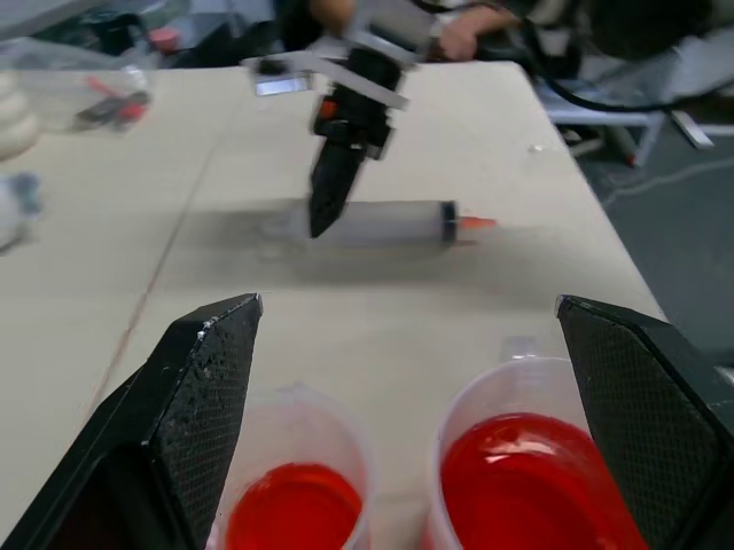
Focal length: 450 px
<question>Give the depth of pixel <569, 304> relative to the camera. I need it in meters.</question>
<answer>0.096 meters</answer>
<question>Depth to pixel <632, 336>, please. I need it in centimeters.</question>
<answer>7.4 centimeters</answer>
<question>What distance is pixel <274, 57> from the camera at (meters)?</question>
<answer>0.281 meters</answer>
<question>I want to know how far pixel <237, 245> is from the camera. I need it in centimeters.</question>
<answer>38.0 centimeters</answer>
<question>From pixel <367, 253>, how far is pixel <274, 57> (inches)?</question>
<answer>6.2 inches</answer>
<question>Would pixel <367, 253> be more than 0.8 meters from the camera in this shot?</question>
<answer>no</answer>
